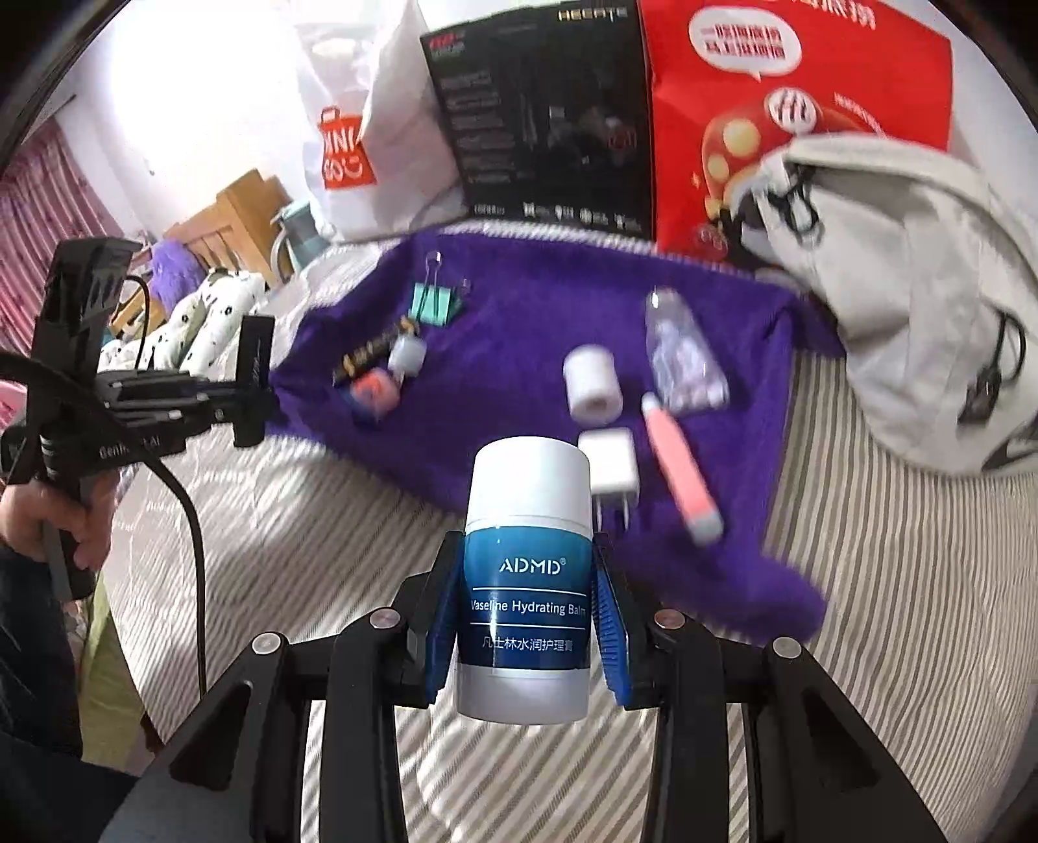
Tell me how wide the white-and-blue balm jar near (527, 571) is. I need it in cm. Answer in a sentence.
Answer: The white-and-blue balm jar near (527, 571) is approximately 3.3 centimeters in width.
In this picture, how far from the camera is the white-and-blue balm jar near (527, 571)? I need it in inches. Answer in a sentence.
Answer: The depth of the white-and-blue balm jar near (527, 571) is 3.6 inches.
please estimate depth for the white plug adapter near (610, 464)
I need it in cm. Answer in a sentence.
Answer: The white plug adapter near (610, 464) sits 18.0 centimeters from the camera.
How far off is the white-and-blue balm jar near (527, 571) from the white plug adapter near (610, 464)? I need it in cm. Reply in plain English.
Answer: Straight-line distance, the white plug adapter near (610, 464) to the white-and-blue balm jar near (527, 571): 9.9 centimeters.
